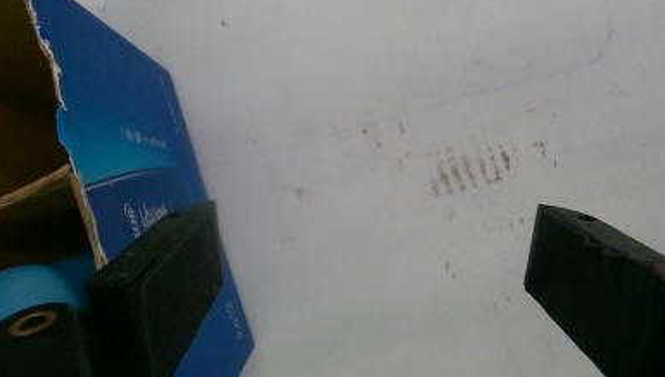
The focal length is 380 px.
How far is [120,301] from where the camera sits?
0.062m

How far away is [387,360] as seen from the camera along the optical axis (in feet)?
1.074

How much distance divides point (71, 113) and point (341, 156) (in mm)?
199

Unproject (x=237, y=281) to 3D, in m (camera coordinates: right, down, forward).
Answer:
(-0.082, 0.080, 0.323)

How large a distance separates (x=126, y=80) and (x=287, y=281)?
0.195 metres

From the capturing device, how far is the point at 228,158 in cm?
32.0

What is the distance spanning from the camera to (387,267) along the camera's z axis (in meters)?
0.325

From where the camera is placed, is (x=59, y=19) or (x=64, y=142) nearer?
(x=64, y=142)

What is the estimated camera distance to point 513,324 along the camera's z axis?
0.328 metres

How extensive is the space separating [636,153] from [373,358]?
0.294 meters

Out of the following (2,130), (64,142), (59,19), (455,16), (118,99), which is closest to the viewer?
(64,142)

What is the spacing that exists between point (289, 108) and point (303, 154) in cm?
4.1

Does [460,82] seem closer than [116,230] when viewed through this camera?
No

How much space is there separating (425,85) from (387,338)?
8.75 inches

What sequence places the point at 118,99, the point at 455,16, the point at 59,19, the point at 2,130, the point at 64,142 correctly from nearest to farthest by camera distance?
the point at 64,142
the point at 59,19
the point at 118,99
the point at 2,130
the point at 455,16

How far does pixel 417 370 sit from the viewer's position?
32.8 cm

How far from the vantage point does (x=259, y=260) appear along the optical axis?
32.3 cm

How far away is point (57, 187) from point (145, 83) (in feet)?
0.384

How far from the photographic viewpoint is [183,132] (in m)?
0.309

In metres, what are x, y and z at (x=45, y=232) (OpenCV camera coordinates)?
(-0.196, 0.030, 0.254)

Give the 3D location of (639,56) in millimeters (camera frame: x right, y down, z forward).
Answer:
(267, -115, 323)

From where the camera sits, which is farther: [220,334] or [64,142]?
[220,334]

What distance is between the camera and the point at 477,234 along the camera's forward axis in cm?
32.6
